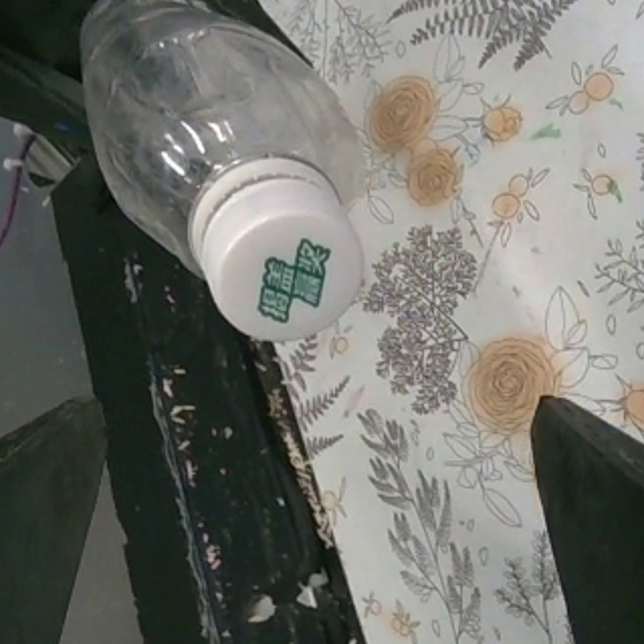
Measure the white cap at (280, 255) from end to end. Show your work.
Actual size ~ 3.5 cm
Opposite edges: (237, 165), (316, 331)
Size in the image = sqrt((316 - 237)**2 + (331 - 165)**2) = 184 px
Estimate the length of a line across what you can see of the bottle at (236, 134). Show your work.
Actual size ~ 5.4 cm
Opposite edges: (140, 227), (307, 66)
Size in the image = sqrt((307 - 140)**2 + (227 - 66)**2) = 232 px
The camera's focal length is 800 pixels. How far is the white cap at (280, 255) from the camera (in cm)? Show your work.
Depth = focal length * actual size / size in the image = 800 * 3.5 / 184 = 15.2 cm
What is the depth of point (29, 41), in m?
0.254
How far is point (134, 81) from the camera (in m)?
0.182
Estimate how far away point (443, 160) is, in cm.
36.7
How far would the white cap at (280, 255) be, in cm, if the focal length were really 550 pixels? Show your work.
Depth = focal length * actual size / size in the image = 550 * 3.5 / 184 = 10.5 cm
